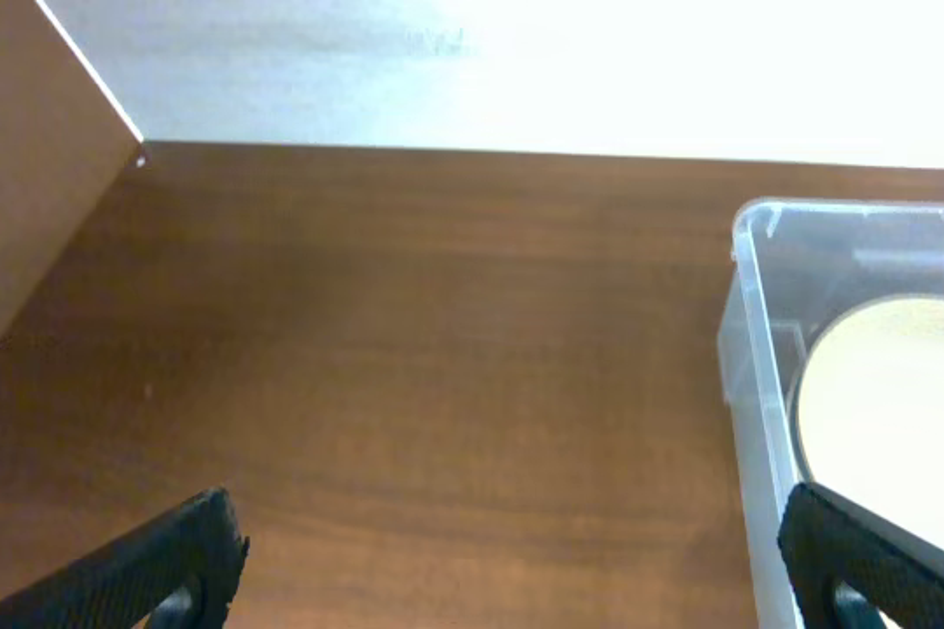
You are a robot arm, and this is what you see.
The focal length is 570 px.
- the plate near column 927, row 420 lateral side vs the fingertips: right
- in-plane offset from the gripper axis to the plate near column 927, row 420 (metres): right by 0.30 / down by 0.18
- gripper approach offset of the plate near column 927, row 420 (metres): 0.26
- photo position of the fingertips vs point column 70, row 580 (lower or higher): higher
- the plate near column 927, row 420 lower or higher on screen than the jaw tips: higher
